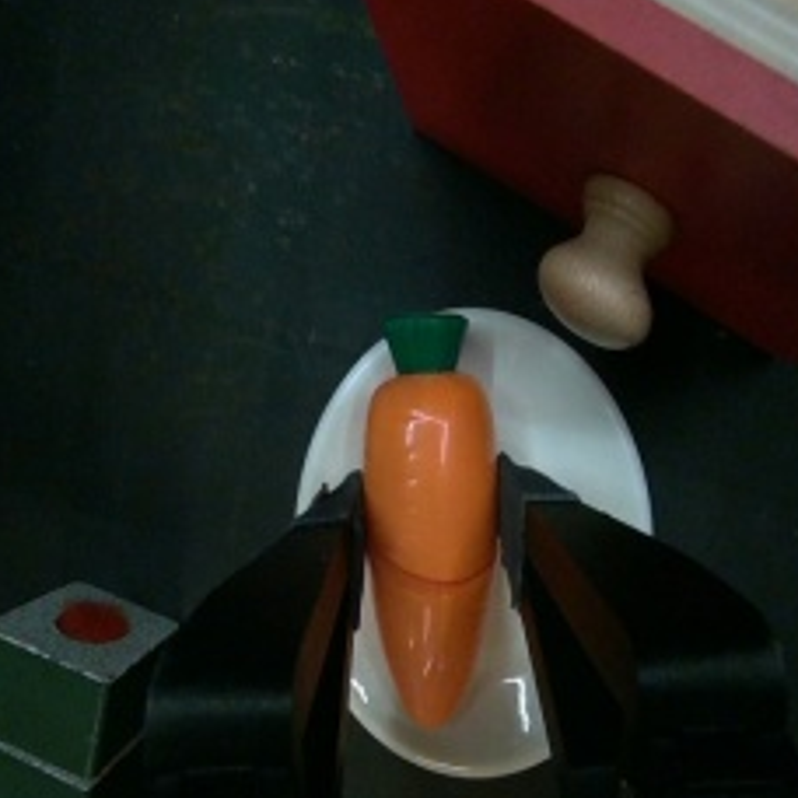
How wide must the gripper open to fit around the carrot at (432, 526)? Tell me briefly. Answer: Measured across, the carrot at (432, 526) comes to 0.030 m.
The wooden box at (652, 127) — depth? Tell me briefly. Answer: Measured from the camera, the wooden box at (652, 127) is 0.075 m away.
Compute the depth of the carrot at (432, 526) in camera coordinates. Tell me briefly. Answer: The carrot at (432, 526) sits 0.124 m from the camera.
